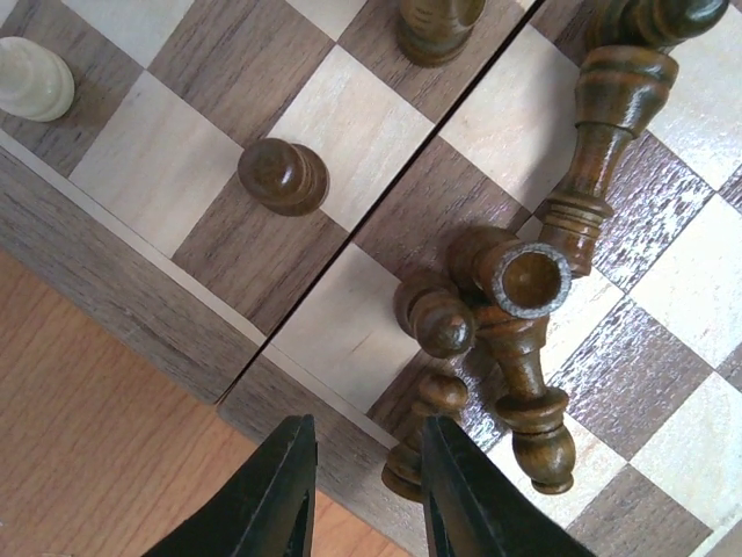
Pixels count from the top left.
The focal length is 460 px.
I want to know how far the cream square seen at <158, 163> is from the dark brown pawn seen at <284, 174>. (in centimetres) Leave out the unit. 4.3
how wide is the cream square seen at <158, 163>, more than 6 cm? no
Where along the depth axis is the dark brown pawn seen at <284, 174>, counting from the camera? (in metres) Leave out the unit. 0.077
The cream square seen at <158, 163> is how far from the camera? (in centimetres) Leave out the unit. 10.2
